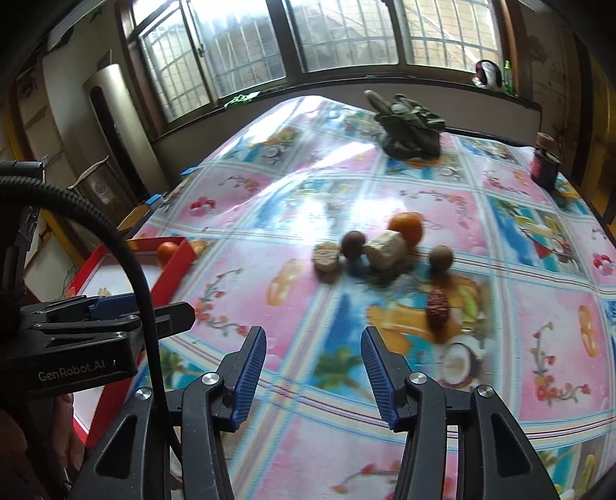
Would you say pixel column 145, row 131 lies more than 70 cm from where the camera is?
1. Yes 2. No
1

the depth at pixel column 441, row 200?
1. 48 cm 2. 13 cm 3. 25 cm
3

Give me the difference in range between pixel column 357, row 137 and pixel column 351, row 364, the first being farther.
1. 26 cm 2. 53 cm
1

